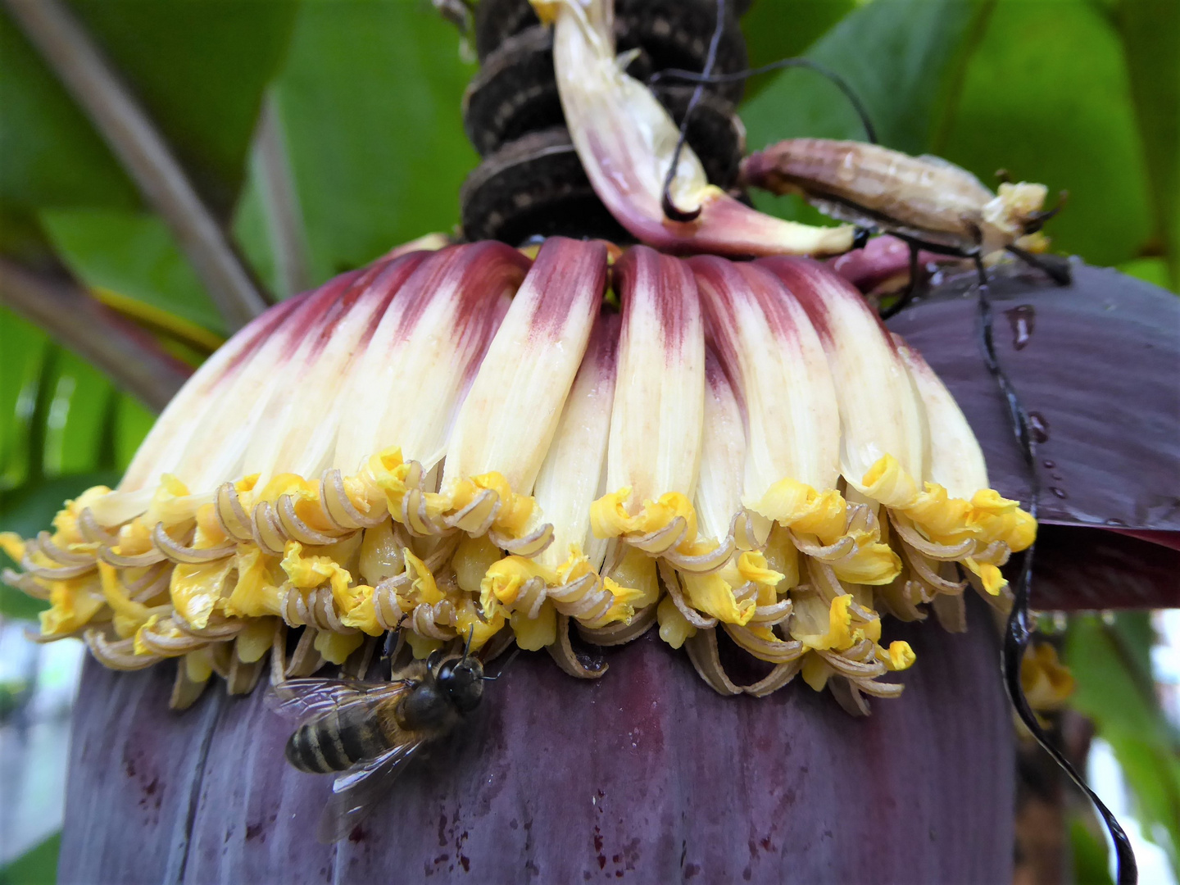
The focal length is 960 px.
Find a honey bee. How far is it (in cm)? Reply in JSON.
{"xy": [373, 727], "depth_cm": 6.4}
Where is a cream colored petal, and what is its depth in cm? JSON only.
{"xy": [656, 378], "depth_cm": 6.9}
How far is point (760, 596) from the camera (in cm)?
6.3
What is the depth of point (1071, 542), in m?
0.082
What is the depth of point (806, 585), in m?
0.068
